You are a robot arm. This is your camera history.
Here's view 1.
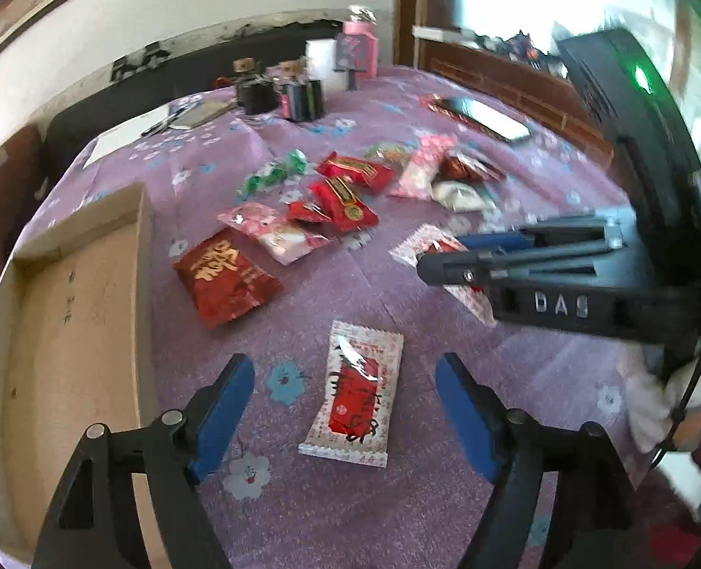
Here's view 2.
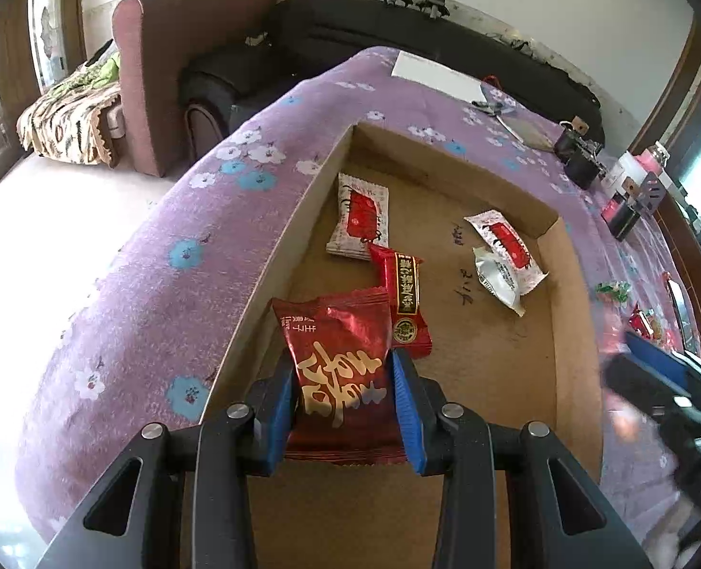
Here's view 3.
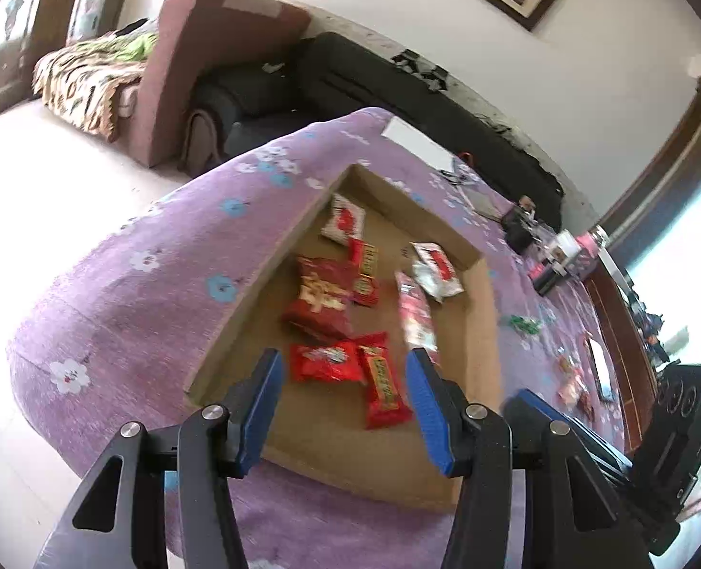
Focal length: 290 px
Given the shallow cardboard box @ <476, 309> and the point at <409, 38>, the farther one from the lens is the point at <409, 38>.
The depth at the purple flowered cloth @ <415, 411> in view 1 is 5.3 inches.
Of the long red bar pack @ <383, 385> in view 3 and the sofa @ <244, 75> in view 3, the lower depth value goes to the long red bar pack.
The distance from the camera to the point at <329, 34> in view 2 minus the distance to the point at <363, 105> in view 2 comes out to 29.3 inches.
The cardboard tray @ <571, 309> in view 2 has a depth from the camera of 7.0 inches.
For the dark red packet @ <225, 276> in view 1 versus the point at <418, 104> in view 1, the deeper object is the point at <418, 104> in view 1.
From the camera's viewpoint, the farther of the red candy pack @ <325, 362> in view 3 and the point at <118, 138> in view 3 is the point at <118, 138> in view 3.
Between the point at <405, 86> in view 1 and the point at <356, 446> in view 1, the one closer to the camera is the point at <356, 446> in view 1.
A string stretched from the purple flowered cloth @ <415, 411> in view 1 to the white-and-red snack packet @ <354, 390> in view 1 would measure 1.3 inches.
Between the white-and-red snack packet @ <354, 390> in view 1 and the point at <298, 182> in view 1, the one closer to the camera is the white-and-red snack packet @ <354, 390> in view 1.
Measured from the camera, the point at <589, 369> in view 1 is 5.5 inches away.
